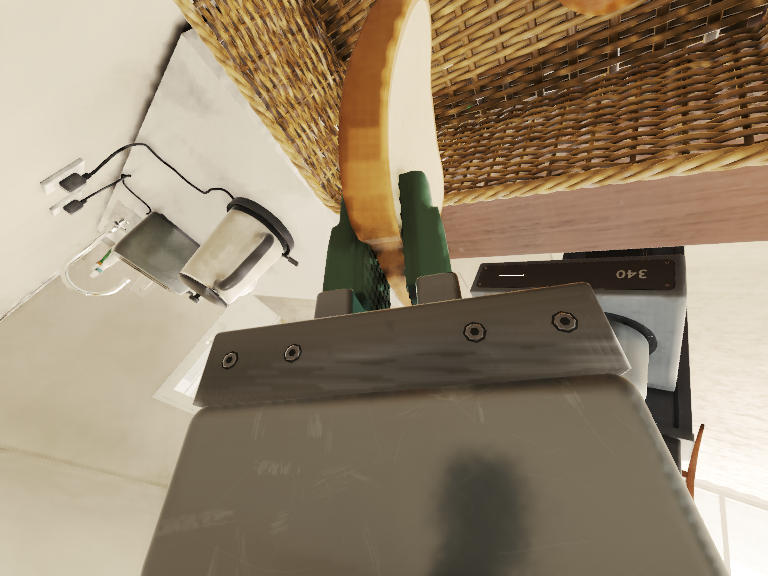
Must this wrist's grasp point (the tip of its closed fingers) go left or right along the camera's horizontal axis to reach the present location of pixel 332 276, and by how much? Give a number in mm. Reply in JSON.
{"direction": "left", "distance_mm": 20}

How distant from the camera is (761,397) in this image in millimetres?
1673

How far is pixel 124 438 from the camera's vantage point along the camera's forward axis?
3998 millimetres

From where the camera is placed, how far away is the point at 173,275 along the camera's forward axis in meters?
1.044

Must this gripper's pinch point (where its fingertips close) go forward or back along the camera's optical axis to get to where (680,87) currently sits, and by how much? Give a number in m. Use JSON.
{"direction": "forward", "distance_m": 0.060}

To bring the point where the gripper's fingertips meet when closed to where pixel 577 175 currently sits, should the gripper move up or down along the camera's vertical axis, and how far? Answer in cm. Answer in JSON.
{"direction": "up", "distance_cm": 4.0}

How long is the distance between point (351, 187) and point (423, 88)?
0.087 meters

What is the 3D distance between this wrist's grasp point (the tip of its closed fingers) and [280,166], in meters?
0.474

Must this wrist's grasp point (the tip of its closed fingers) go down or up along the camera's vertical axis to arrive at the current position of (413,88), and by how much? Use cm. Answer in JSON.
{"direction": "up", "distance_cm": 4.6}

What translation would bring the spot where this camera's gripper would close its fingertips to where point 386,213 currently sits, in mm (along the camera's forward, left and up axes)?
(-49, 3, -13)

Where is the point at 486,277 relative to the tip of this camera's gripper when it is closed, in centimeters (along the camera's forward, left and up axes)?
(44.4, -19.9, -1.2)

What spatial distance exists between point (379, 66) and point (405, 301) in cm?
9.4

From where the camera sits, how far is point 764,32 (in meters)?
0.174

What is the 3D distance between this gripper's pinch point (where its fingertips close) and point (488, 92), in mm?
237

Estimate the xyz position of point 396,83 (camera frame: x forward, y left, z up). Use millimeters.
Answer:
(87, -4, 62)

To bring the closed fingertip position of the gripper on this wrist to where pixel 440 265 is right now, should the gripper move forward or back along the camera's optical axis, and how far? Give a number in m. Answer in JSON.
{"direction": "back", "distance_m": 0.045}

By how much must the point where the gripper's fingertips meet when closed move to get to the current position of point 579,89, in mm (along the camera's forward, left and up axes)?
(109, -157, 130)

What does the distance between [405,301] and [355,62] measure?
9.5cm

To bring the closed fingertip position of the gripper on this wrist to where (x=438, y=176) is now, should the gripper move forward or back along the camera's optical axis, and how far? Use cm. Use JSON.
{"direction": "forward", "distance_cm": 5.3}

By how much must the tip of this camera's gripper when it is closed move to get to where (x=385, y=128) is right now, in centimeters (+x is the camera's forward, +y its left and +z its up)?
(-5.4, 0.3, 0.8)
